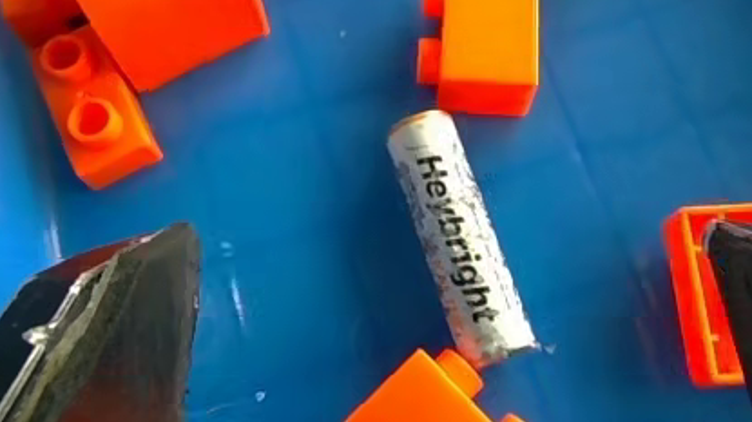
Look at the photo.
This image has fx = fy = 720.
**Work out how long the battery is. (in m) Number only.**
0.05

**Would you say the battery is wider than 0.025 m? (yes/no)**
No

